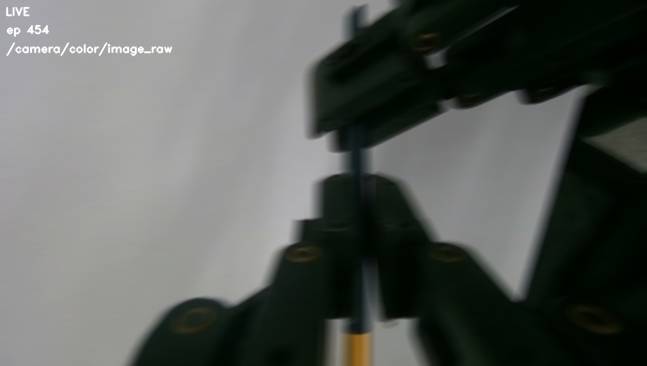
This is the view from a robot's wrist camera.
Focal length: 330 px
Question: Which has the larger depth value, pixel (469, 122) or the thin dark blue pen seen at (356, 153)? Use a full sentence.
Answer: Of the pair pixel (469, 122) and the thin dark blue pen seen at (356, 153), the one farther out is pixel (469, 122).

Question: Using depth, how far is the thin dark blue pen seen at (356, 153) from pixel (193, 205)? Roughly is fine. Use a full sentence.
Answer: The real-world distance between the thin dark blue pen seen at (356, 153) and pixel (193, 205) is approximately 11 cm.

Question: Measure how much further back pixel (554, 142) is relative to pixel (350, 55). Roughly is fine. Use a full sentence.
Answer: Pixel (554, 142) is more remote from the camera than pixel (350, 55) by 10 cm.

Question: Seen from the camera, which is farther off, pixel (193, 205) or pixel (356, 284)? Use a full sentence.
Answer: From the camera's viewpoint, the farther of pixel (193, 205) and pixel (356, 284) is pixel (193, 205).

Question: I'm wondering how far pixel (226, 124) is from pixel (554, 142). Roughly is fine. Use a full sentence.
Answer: The 3D distance between pixel (554, 142) and pixel (226, 124) comes to 19 cm.

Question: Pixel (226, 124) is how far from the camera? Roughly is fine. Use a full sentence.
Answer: Pixel (226, 124) sits 18 cm from the camera.

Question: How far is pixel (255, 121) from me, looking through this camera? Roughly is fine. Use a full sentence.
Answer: Seen from the camera, pixel (255, 121) lies at a depth of 18 cm.

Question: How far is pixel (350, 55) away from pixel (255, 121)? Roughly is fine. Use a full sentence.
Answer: The distance from pixel (350, 55) to pixel (255, 121) is 10 cm.

